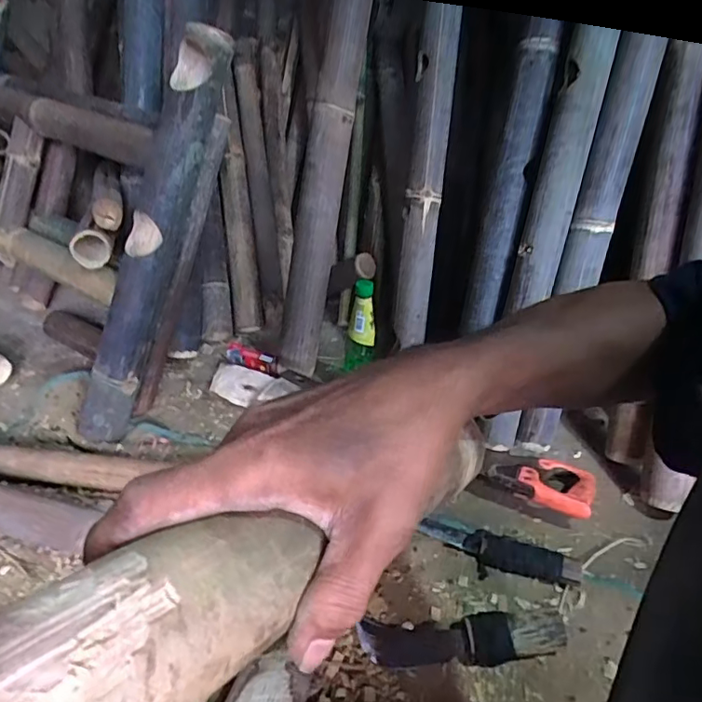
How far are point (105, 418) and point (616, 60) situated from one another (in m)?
0.897

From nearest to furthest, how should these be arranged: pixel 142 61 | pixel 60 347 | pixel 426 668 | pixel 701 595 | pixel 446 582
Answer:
pixel 701 595 < pixel 426 668 < pixel 446 582 < pixel 142 61 < pixel 60 347

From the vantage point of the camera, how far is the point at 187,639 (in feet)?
0.588

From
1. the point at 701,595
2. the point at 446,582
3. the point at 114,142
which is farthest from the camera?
the point at 114,142

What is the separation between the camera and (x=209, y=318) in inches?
41.83

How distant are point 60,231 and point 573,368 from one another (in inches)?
37.56

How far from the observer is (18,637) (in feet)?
0.520

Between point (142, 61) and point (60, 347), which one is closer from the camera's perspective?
point (142, 61)

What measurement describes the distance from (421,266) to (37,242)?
646 mm

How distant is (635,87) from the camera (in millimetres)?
729

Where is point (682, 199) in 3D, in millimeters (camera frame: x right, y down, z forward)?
(468, -213, 763)

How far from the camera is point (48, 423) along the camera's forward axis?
0.863 meters

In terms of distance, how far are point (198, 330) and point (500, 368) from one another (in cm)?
86.6

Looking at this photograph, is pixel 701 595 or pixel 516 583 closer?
pixel 701 595

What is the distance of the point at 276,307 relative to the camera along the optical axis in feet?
3.711

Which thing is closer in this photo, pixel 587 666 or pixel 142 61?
pixel 587 666

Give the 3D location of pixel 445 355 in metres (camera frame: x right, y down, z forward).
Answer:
(0.045, 0.002, 0.257)

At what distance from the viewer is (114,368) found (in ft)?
2.633

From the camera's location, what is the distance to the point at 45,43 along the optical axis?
152.6 cm

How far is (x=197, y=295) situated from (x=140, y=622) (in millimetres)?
895

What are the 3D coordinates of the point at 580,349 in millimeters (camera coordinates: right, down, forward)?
(128, -1, 301)

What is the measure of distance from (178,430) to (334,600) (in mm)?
727

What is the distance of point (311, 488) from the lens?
8.50 inches
